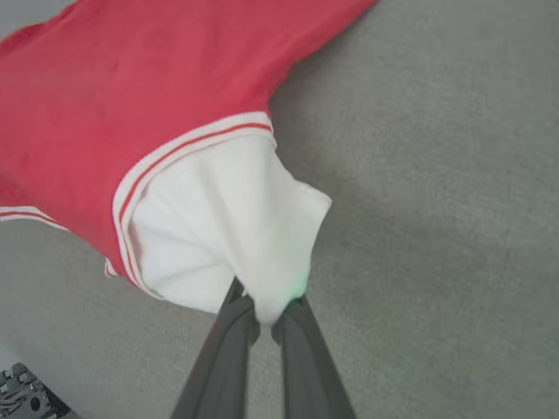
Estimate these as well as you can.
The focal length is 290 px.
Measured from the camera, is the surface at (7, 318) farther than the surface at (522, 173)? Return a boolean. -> true
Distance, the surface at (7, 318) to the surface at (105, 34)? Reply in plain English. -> Approximately 290 millimeters.
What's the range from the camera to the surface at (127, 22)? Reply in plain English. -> That's 255 millimeters.
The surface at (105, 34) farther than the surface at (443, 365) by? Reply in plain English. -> Around 74 millimeters, I think.
